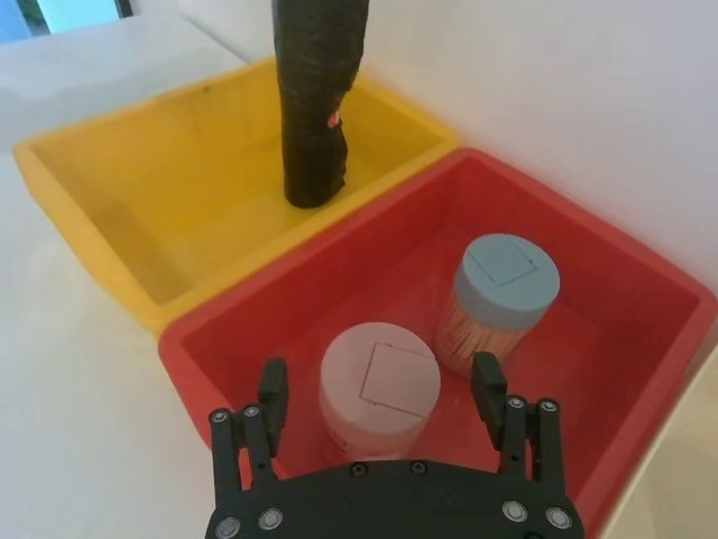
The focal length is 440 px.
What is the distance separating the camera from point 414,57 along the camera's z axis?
361 millimetres

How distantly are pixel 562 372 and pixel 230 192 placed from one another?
0.927 feet

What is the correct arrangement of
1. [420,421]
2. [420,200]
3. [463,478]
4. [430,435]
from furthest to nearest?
[420,200] > [430,435] > [420,421] > [463,478]

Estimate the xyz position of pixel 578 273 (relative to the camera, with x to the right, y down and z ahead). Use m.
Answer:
(0.150, 0.003, 0.303)

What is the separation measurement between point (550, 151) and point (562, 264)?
82mm

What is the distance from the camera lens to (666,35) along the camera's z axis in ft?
0.76

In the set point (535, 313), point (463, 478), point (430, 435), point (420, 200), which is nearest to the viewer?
point (463, 478)

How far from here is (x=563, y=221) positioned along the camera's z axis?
0.969 feet

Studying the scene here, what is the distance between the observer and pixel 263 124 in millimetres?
368

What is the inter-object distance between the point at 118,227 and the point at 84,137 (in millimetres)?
69

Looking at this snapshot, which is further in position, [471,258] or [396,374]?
[471,258]

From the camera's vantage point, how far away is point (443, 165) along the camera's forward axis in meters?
0.31

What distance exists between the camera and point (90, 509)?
227 millimetres

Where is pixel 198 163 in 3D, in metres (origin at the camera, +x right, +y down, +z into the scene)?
(-0.133, -0.086, 0.357)

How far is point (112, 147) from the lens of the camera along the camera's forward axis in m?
0.31

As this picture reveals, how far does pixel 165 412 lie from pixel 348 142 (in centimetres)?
27.1

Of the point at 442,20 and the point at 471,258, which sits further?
the point at 442,20

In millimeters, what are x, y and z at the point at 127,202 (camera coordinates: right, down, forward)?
(-182, -52, 342)

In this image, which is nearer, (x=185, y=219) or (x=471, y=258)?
(x=471, y=258)

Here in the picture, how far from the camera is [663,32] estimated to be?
0.760ft

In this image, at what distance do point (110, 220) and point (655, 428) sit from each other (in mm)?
370

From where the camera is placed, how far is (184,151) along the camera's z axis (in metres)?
0.34

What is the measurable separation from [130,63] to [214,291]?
0.38m
